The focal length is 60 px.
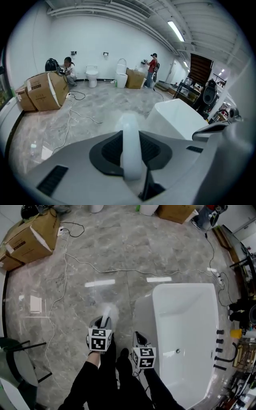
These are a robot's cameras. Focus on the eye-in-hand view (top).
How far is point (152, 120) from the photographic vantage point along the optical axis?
0.426 meters

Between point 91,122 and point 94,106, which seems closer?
point 91,122

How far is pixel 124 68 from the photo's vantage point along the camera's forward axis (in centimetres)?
204.5

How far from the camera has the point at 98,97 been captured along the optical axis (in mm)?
1296

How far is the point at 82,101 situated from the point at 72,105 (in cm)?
22.2

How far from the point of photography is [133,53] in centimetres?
209.1

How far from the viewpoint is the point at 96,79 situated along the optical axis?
2.127 m

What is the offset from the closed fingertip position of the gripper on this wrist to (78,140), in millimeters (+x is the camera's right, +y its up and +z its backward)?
(-591, -398, -396)

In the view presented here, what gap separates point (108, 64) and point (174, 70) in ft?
16.429

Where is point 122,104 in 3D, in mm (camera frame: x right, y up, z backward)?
(-133, -59, -1273)

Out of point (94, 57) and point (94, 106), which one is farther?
point (94, 57)

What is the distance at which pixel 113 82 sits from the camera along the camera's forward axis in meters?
2.283

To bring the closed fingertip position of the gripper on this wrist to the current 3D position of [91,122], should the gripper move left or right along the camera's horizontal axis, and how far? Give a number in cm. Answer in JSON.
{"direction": "left", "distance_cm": 53.7}

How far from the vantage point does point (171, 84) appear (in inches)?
184.69

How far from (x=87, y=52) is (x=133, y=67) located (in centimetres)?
189.1

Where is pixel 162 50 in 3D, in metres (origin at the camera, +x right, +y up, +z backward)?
(1.904, 2.855, -2.445)

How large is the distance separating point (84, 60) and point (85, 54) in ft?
0.635

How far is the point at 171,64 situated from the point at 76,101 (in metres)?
5.427

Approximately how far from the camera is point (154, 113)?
41.0 centimetres

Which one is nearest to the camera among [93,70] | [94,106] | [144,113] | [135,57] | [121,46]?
[94,106]

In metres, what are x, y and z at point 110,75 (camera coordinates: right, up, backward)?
(-0.736, 1.085, -2.261)

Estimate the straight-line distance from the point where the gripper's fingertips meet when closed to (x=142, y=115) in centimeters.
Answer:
105.7

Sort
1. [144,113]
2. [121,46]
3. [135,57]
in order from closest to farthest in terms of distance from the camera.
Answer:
[144,113] → [121,46] → [135,57]

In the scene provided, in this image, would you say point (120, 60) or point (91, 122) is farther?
point (120, 60)

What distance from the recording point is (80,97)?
3.752 feet

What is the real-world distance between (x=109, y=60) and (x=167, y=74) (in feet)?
13.085

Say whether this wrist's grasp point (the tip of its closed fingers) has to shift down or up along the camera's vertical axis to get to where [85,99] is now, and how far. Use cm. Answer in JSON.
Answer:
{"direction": "up", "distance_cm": 10.5}
